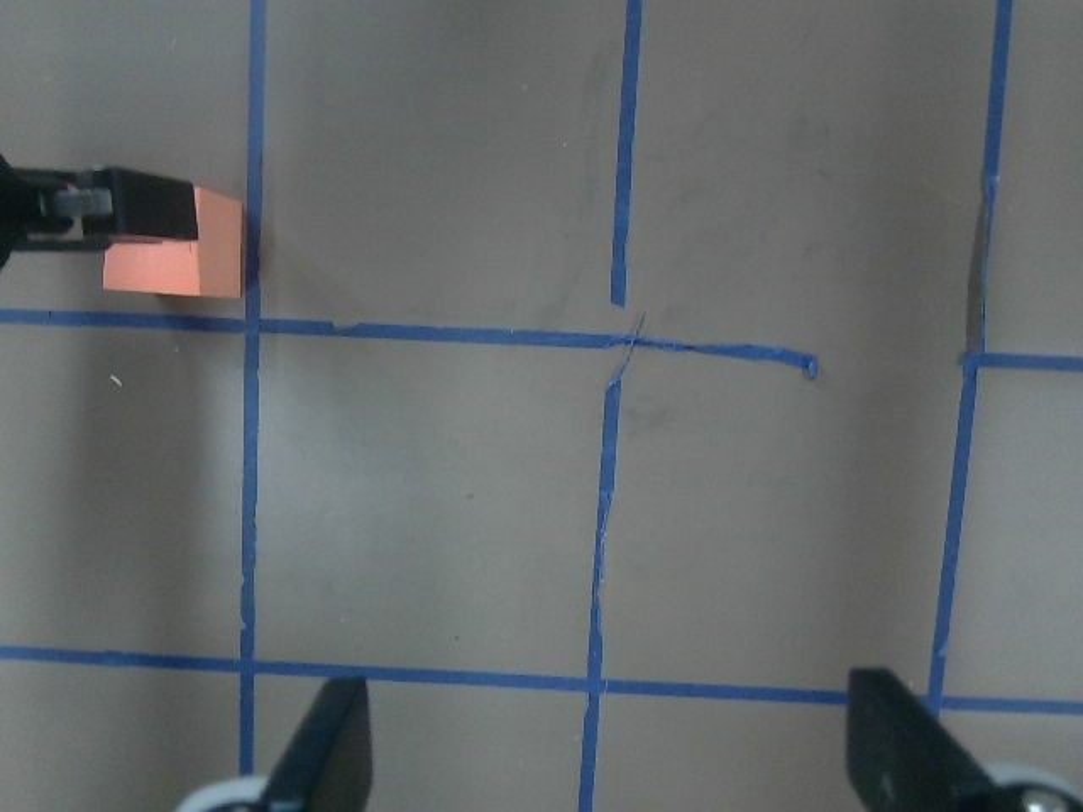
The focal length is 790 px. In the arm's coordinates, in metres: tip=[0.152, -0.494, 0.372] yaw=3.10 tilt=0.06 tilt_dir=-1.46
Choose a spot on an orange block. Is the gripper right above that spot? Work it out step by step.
Orange block: at (175, 266)
Spot straight below the gripper: (573, 471)
Gap right in the image ≈ -0.232 m
Gap up in the image ≈ 0.134 m
Image right, in the arm's axes = (cos(yaw), sin(yaw)) = (cos(3.10), sin(3.10)) = (-0.999, 0.042)
Image up, in the arm's axes = (-sin(yaw), cos(yaw)) = (-0.042, -0.999)
Move = gap right × image right + gap up × image up = -0.232 × (-0.999, 0.042) + 0.134 × (-0.042, -0.999) = (0.226, -0.144) m
Goal = tip + move = (0.152, -0.494) + (0.226, -0.144) = (0.378, -0.638) m
Length of the move = √(0.226² + (-0.144)²) = 0.268 m
Lined up (within 0.02 m)? 0.268 ≥ 0.02, so no
